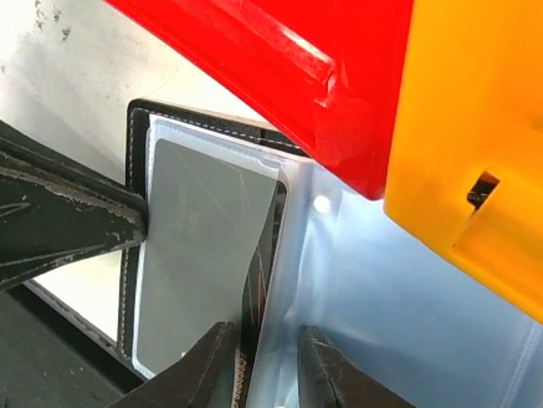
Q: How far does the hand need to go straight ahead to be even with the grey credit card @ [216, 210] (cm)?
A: Still 3.1cm.
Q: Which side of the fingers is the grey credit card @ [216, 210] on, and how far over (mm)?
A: About 15mm to the left, I think.
